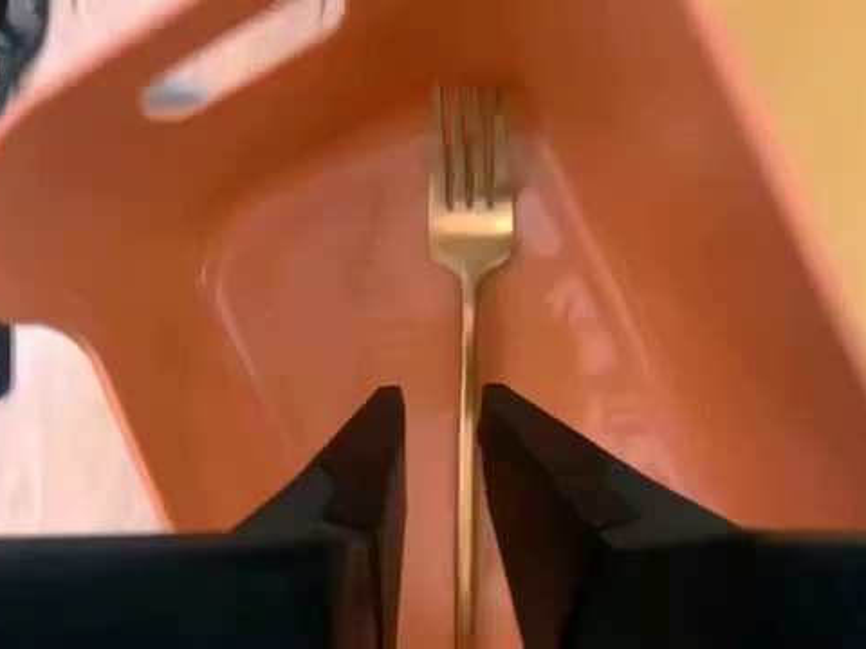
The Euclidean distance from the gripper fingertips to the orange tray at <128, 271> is 10 centimeters.
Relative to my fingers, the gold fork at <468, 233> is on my right.
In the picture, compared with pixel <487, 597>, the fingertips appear higher.
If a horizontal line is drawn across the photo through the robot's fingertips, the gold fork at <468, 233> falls above it.
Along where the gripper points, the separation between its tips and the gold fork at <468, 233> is 6 centimeters.
